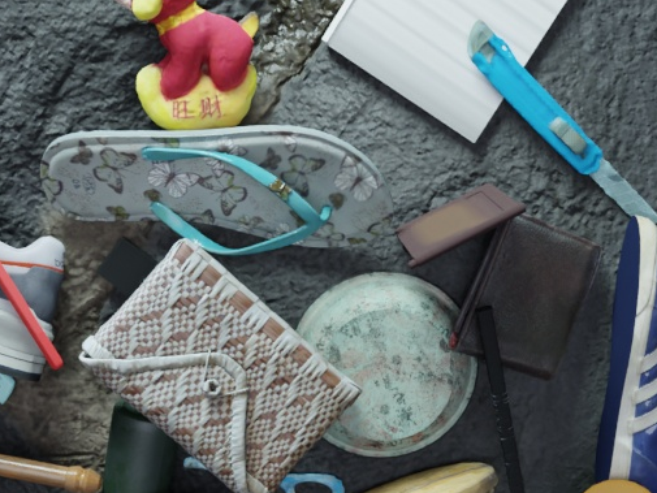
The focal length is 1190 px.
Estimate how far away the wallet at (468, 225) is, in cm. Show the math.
Edges: (408, 263), (523, 205)
Real size across the view ≈ 9.7 cm
Size in the image = √((523 - 408)² + (263 - 205)²) = 129 px
Depth = focal length · real size / size in the image = 1190 · 9.7 / 129 = 89.5 cm
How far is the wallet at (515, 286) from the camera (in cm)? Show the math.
Edges: (559, 229), (506, 365)
Real size across the view ≈ 11.6 cm
Size in the image = √((559 - 506)² + (365 - 229)²) = 146 px
Depth = focal length · real size / size in the image = 1190 · 11.6 / 146 = 94.5 cm
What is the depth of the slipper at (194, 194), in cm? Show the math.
Edges: (40, 158), (392, 200)
Real size across the view ≈ 26.6 cm
Size in the image = √((392 - 40)² + (200 - 158)²) = 354 px
Depth = focal length · real size / size in the image = 1190 · 26.6 / 354 = 89.4 cm
